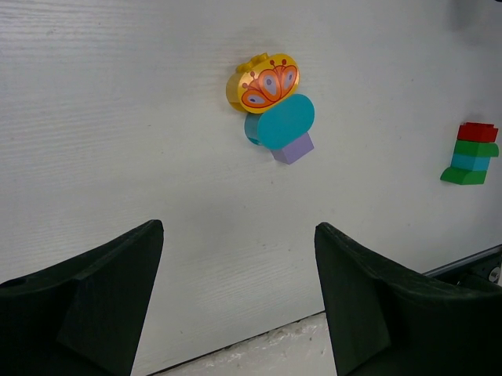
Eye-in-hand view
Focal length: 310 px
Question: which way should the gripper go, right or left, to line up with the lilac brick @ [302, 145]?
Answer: Right.

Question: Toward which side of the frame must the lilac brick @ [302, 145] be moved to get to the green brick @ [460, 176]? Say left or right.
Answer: Right.

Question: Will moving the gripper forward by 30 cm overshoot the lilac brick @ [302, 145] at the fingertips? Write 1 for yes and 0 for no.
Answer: 1

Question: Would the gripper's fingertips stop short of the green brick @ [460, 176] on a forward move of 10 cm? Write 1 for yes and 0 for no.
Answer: 1

